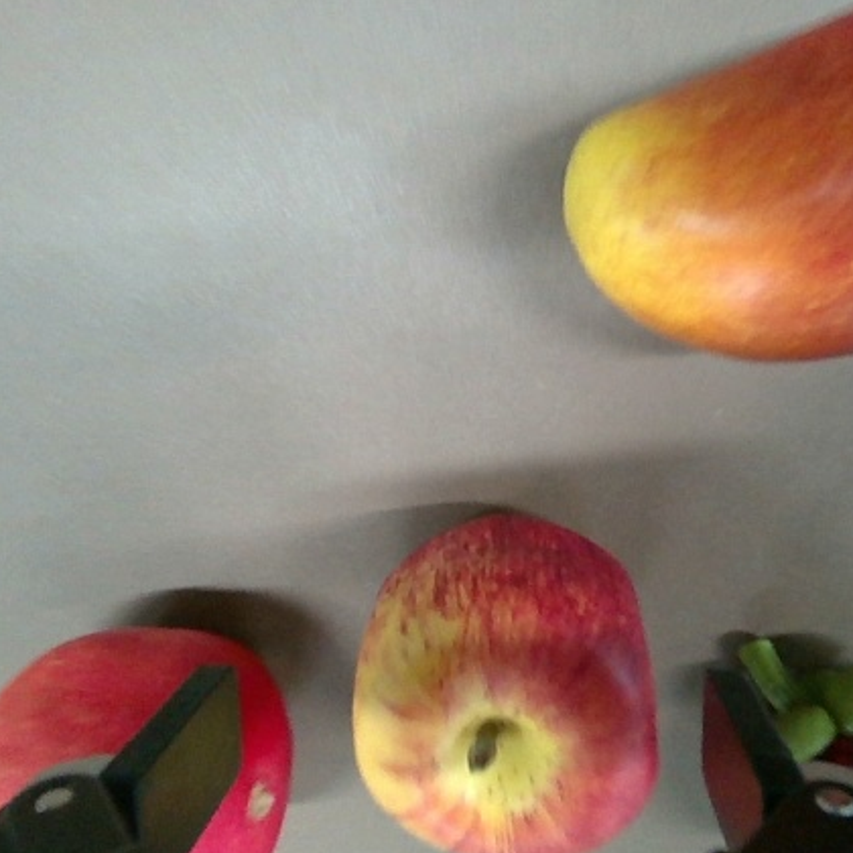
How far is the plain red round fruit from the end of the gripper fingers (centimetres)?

9.1 centimetres

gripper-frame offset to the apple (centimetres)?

0.7 centimetres to the right, 0.8 centimetres up, 0.6 centimetres back

